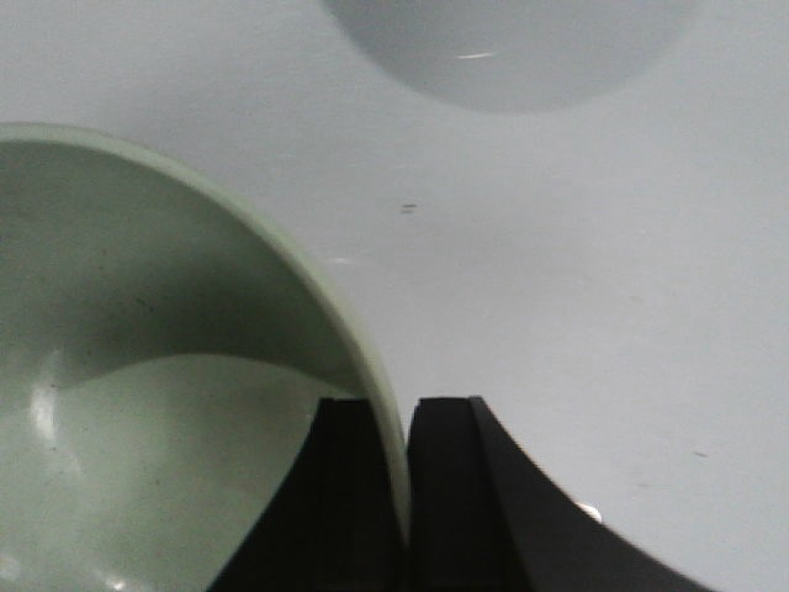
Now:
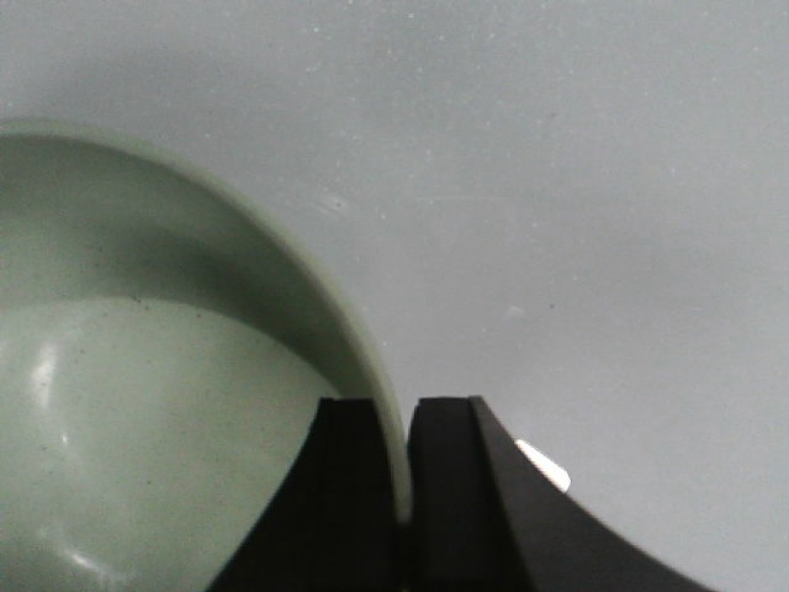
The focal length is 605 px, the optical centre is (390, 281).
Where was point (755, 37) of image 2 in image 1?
[219, 138]
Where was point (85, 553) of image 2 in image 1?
out of view
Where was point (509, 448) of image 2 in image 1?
on the gripper
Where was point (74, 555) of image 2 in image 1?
out of view
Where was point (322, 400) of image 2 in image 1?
on the gripper
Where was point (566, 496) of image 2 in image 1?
on the gripper
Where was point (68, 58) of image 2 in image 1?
out of view
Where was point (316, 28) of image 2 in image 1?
out of view
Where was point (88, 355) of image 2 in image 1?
out of view
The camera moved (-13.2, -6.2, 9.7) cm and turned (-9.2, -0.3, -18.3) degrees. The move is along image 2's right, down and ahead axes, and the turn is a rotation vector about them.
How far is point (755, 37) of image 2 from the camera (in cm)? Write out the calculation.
Match in image 1: (219, 138)
Lens distortion: small
Corrected for the turn = (219, 138) rotated by (9.2, 0.3, 18.3) degrees = (285, -18)
Disparity in x = 285 - 755 = -470 px
Pixels from centre = 285 - 390 = -105 px
Depth = (focal length · move right - pixels from centre · move ahead) / disparity = (605 · (-13.2) - (-105) · 9.7) / (-470) = (-7986 - (-1018.5)) / (-470) = -6967.5 / (-470) = 14.8 cm
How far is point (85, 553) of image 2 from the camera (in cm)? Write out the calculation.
Match in image 1: out of view, so can't triangulate
Depth ≈ 14.8 cm
